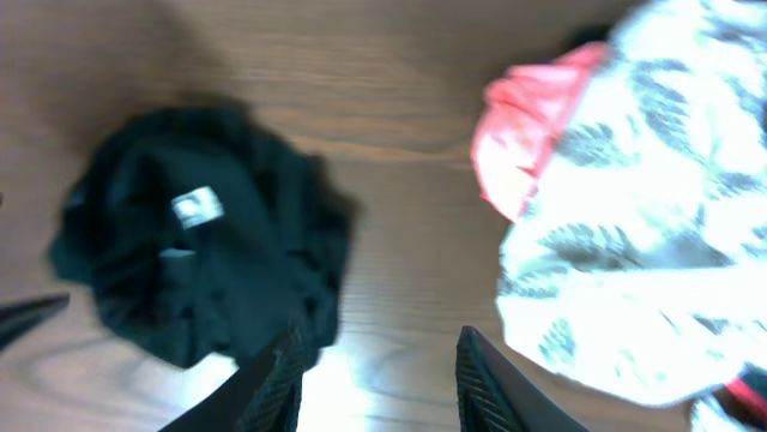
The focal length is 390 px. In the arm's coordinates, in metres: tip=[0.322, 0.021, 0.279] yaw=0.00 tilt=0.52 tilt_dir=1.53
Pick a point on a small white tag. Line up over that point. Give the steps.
Small white tag: at (198, 209)
Spot straight below the gripper: (373, 275)
Gap right in the image ≈ -0.152 m
Gap up in the image ≈ 0.059 m
Image right, in the arm's axes = (cos(yaw), sin(yaw)) = (cos(0.00), sin(0.00)) = (1.000, 0.000)
Image up, in the arm's axes = (-sin(yaw), cos(yaw)) = (0.000, 1.000)
Move = gap right × image right + gap up × image up = -0.152 × (1.000, 0.000) + 0.059 × (0.000, 1.000) = (-0.152, 0.059) m
Target = tip + move = (0.322, 0.021) + (-0.152, 0.059) = (0.170, 0.080) m
Distance to move = √((-0.152)² + 0.059²) = 0.163 m
Lined up before moving (within 0.02 m)? 0.163 ≥ 0.02, so no
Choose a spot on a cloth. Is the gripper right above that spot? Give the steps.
Cloth: at (200, 240)
Spot straight below the gripper: (373, 275)
Gap right in the image ≈ -0.145 m
Gap up in the image ≈ 0.032 m
Image right, in the arm's axes = (cos(yaw), sin(yaw)) = (cos(0.00), sin(0.00)) = (1.000, 0.000)
Image up, in the arm's axes = (-sin(yaw), cos(yaw)) = (0.000, 1.000)
Move = gap right × image right + gap up × image up = -0.145 × (1.000, 0.000) + 0.032 × (0.000, 1.000) = (-0.145, 0.032) m
Target = tip + move = (0.322, 0.021) + (-0.145, 0.032) = (0.177, 0.053) m
Distance to move = √((-0.145)² + 0.032²) = 0.148 m
Lined up (within 0.02 m)? 0.148 ≥ 0.02, so no
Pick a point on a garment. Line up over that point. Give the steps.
Garment: at (533, 96)
Spot straight below the gripper: (373, 275)
Gap right in the image ≈ 0.145 m
Gap up in the image ≈ 0.164 m
Image right, in the arm's axes = (cos(yaw), sin(yaw)) = (cos(0.00), sin(0.00)) = (1.000, 0.000)
Image up, in the arm's axes = (-sin(yaw), cos(yaw)) = (0.000, 1.000)
Move = gap right × image right + gap up × image up = 0.145 × (1.000, 0.000) + 0.164 × (0.000, 1.000) = (0.145, 0.164) m
Target = tip + move = (0.322, 0.021) + (0.145, 0.164) = (0.467, 0.185) m
Distance to move = √(0.145² + 0.164²) = 0.219 m
Lined up before moving (within 0.02 m)? 0.219 ≥ 0.02, so no
